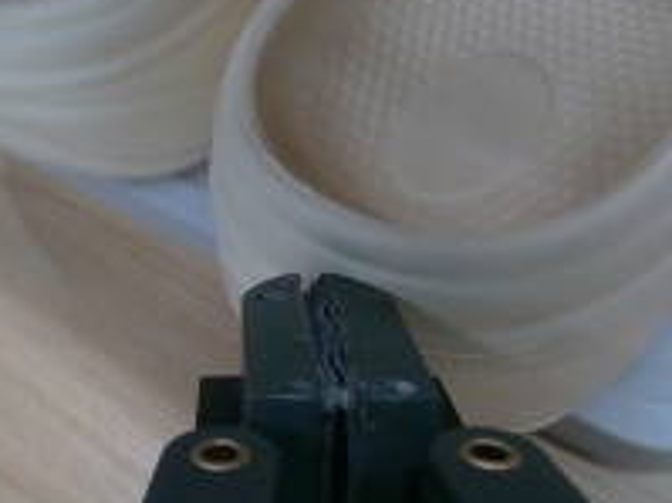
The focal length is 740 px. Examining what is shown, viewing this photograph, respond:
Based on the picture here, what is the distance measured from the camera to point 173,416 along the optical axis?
0.154 m

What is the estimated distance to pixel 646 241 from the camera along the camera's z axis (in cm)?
11.5

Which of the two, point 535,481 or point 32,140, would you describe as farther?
point 32,140

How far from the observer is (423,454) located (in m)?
0.076

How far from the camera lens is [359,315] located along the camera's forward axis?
0.296ft

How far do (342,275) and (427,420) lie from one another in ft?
0.097

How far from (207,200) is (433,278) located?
0.291ft

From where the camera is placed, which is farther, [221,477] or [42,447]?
[42,447]

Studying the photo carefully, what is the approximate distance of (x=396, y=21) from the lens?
0.145m

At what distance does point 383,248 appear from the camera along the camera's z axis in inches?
3.70

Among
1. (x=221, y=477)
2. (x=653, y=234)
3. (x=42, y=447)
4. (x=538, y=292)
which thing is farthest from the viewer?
(x=42, y=447)

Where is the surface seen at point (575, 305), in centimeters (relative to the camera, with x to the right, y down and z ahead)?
(3.3, 0.8, 10.7)

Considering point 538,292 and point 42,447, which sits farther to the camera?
point 42,447

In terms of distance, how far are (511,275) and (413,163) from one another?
0.149 feet

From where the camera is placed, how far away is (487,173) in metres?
0.131

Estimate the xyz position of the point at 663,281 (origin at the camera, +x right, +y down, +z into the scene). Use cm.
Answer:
(5.2, 0.5, 12.5)

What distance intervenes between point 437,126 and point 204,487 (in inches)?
3.55

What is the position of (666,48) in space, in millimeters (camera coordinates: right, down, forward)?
(62, -38, 149)

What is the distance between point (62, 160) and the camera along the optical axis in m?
0.161

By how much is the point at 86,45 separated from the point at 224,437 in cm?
9.8

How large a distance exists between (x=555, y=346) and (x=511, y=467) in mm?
35

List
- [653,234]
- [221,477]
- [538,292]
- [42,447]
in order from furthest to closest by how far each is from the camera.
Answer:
[42,447], [653,234], [538,292], [221,477]

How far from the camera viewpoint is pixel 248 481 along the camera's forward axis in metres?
0.065
